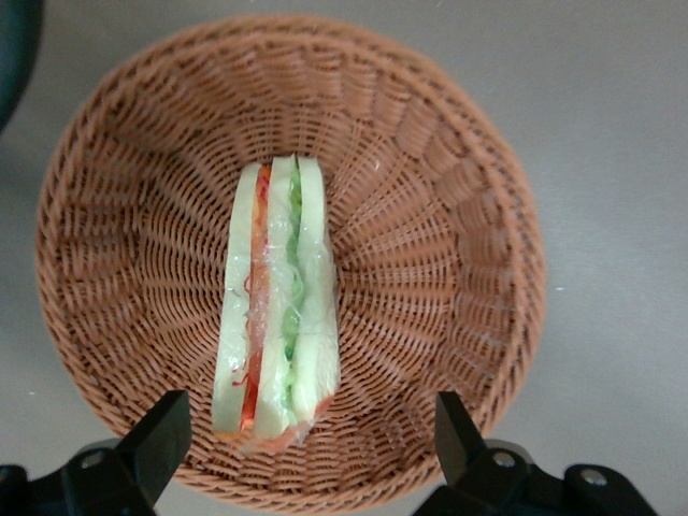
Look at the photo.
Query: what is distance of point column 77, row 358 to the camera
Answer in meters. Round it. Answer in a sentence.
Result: The camera sees point column 77, row 358 at a depth of 0.26 m.
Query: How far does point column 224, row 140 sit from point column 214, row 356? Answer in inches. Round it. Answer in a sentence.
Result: The direct distance between point column 214, row 356 and point column 224, row 140 works out to 6 in.
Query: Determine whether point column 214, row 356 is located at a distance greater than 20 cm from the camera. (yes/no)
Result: yes
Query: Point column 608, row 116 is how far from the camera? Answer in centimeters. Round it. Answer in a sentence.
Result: The range from the camera to point column 608, row 116 is 25 cm.
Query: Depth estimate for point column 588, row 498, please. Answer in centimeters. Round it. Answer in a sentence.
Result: The estimated depth of point column 588, row 498 from the camera is 9 cm.
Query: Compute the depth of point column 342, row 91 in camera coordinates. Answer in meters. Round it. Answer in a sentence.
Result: In camera coordinates, point column 342, row 91 has a depth of 0.23 m.
